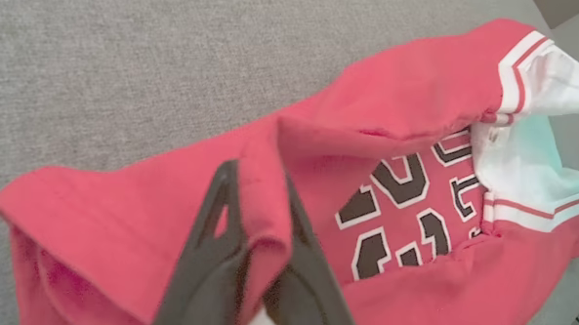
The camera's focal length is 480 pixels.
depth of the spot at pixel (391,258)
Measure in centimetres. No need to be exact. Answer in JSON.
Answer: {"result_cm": 24}
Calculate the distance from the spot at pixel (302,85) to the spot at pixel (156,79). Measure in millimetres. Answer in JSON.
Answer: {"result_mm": 89}
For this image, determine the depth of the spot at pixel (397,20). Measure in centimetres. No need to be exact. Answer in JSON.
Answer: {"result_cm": 37}
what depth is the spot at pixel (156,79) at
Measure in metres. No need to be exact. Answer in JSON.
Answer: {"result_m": 0.20}
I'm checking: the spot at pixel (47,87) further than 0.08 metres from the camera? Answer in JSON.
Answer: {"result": true}
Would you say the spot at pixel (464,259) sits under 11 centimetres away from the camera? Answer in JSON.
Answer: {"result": false}
